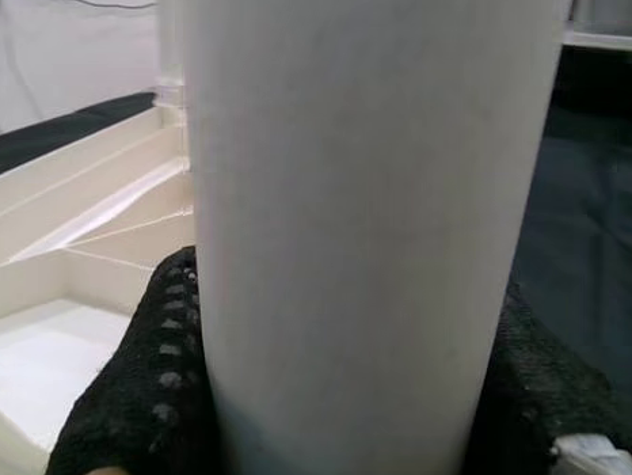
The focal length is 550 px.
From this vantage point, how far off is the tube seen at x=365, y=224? It's about 5.2 centimeters away.
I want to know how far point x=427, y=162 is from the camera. Point x=427, y=162 sits about 5.2 centimeters away.
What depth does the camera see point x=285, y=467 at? I'd say 6.2 centimeters.
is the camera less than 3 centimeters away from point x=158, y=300 No.
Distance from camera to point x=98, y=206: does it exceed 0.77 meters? No.
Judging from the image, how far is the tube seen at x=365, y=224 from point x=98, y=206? I get 44.8 centimeters.
